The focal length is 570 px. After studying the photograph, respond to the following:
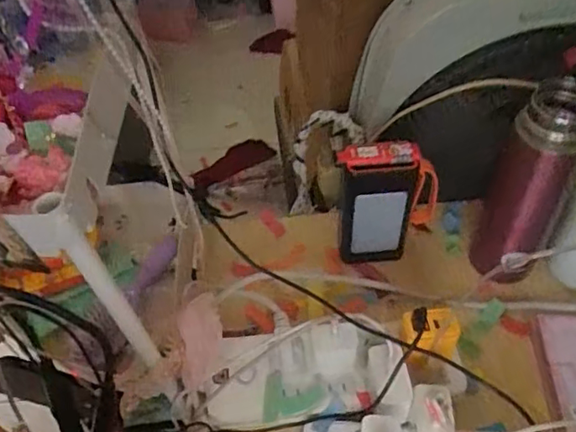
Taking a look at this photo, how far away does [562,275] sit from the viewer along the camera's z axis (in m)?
0.586

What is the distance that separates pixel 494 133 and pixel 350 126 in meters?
0.160

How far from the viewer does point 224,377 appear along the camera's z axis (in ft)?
1.743

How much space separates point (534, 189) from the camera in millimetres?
513

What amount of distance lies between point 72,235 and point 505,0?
0.434 metres

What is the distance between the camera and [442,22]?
21.35 inches

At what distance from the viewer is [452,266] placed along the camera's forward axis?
71.6 cm

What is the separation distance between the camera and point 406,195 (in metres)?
0.550

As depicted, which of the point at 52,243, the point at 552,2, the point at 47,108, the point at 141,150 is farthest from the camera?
the point at 141,150

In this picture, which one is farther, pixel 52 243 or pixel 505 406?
pixel 505 406

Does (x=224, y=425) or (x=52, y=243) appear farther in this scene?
(x=224, y=425)

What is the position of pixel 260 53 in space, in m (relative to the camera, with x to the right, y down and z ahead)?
(-0.100, -0.593, 2.060)

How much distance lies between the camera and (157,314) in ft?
1.946

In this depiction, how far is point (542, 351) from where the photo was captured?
0.552 meters

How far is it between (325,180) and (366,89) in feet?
0.428

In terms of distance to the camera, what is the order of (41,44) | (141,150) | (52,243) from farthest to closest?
(141,150) > (41,44) > (52,243)

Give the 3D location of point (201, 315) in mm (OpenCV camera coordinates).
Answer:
(-77, 89, 511)

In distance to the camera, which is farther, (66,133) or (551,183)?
(551,183)

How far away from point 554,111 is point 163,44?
1789 mm

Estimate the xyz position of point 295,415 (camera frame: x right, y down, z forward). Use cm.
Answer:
(0.6, 17.7, 51.1)

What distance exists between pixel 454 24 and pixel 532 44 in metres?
0.092

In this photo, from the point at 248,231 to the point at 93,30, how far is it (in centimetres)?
31.9

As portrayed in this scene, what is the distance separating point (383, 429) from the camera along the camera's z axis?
44.6 centimetres
